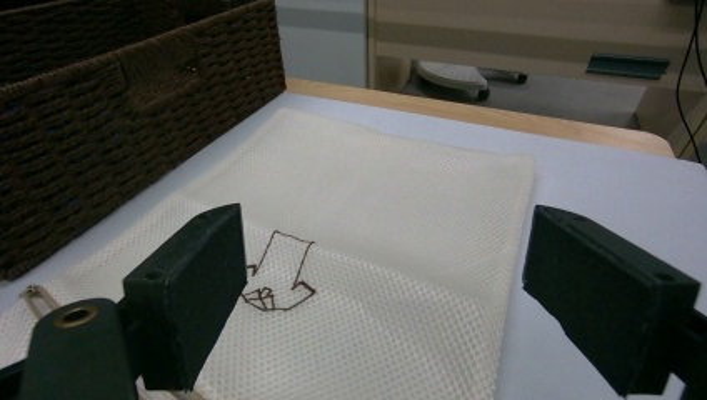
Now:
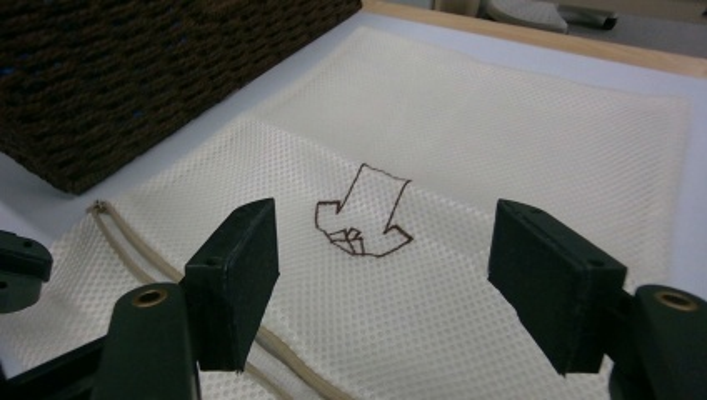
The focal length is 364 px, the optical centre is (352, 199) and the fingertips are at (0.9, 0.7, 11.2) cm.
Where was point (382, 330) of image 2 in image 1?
[285, 373]
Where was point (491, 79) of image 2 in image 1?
[389, 147]
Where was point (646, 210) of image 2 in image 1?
[498, 249]
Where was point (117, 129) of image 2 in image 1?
[52, 217]
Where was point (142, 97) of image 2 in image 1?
[77, 187]
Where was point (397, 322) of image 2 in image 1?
[298, 364]
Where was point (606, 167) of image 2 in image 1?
[471, 217]
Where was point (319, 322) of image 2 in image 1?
[230, 372]
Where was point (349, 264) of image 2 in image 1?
[260, 319]
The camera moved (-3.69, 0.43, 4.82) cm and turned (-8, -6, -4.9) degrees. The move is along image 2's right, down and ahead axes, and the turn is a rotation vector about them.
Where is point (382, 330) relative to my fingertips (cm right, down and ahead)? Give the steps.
Match in image 1: (285, 373)
Lens distortion: small
With the camera's turn undone = (285, 373) rotated by (8, 6, 4.9) degrees = (315, 308)
Parallax in x = 315 − 382 = -67 px
Pixels from centre = 315 − 352 = -37 px
Depth = (focal length × move right − pixels from centre × move ahead) ÷ parallax = (364 × (-3.69) − (-37) × 4.82) ÷ (-67) = (-1343.16 − (-178.34)) ÷ (-67) = -1164.82 ÷ (-67) = 17.4 cm
Right of the camera = (x − centre x) × depth ÷ focal length = (382 − 352) × 17.4 ÷ 364 = 1.4 cm
Down from the camera = (y − centre y) × depth ÷ focal length = (330 − 199) × 17.4 ÷ 364 = 6.3 cm
From the fingertips = (right, down, depth) − fingertips = (1.4, 6.3, 17.4) − (0.9, 0.7, 11.2) = (0.5, 5.6, 6.2) cm
If I closed now, would that point be between the fingertips? no
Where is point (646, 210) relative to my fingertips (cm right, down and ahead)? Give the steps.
Match in image 1: (498, 249)
Lens distortion: small
With the camera's turn undone = (498, 249) rotated by (8, 6, 4.9) degrees = (539, 213)
Parallax in x = 539 − 646 = -107 px
Pixels from centre = 539 − 352 = 187 px
Depth = (focal length × move right − pixels from centre × move ahead) ÷ parallax = (364 × (-3.69) − 187 × 4.82) ÷ (-107) = (-1343.16 − 901.34) ÷ (-107) = -2244.5 ÷ (-107) = 21.0 cm
Right of the camera = (x − centre x) × depth ÷ focal length = (646 − 352) × 21.0 ÷ 364 = 17.0 cm
Down from the camera = (y − centre y) × depth ÷ focal length = (210 − 199) × 21.0 ÷ 364 = 0.6 cm
From the fingertips = (right, down, depth) − fingertips = (17.0, 0.6, 21.0) − (0.9, 0.7, 11.2) = (16.1, -0.1, 9.8) cm
If I closed now, would that point be between the fingertips? no
